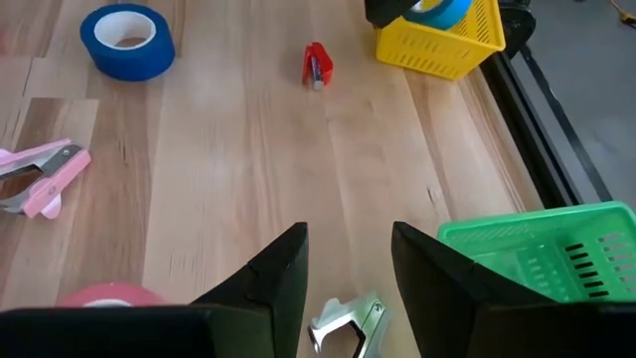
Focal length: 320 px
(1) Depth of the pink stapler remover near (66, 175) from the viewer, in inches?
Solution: From where the picture was taken, the pink stapler remover near (66, 175) is about 8.0 inches away.
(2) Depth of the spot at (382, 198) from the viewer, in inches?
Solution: From where the picture was taken, the spot at (382, 198) is about 10.0 inches away.
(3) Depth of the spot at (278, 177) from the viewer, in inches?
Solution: From where the picture was taken, the spot at (278, 177) is about 9.7 inches away.
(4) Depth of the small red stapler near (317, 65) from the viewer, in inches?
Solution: From where the picture was taken, the small red stapler near (317, 65) is about 11.3 inches away.
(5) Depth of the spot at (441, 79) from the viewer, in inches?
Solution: From where the picture was taken, the spot at (441, 79) is about 13.0 inches away.
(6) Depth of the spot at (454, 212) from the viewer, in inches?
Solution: From where the picture was taken, the spot at (454, 212) is about 10.3 inches away.
